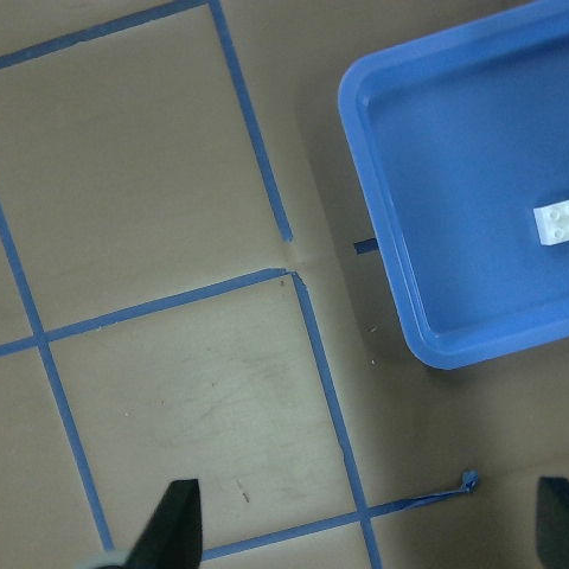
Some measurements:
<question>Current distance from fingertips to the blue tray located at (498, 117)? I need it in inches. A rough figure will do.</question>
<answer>16 in</answer>
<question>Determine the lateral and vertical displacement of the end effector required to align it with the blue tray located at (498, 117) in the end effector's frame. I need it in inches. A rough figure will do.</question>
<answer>right: 5 in / up: 7 in</answer>
